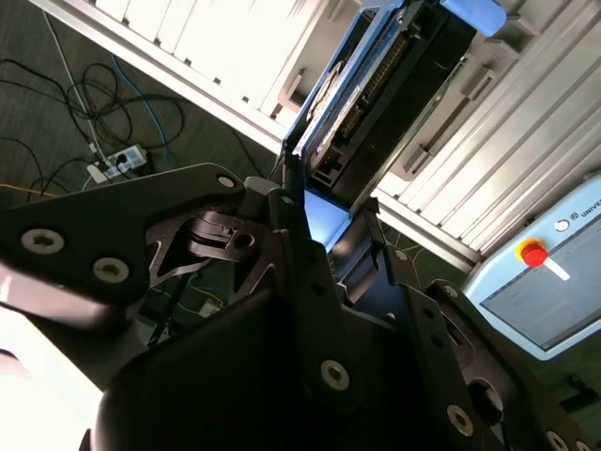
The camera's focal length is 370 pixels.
The red button at [535, 254] sits 48.8 centimeters from the camera.
The red button at [535, 254] is roughly 3.1 centimeters across.
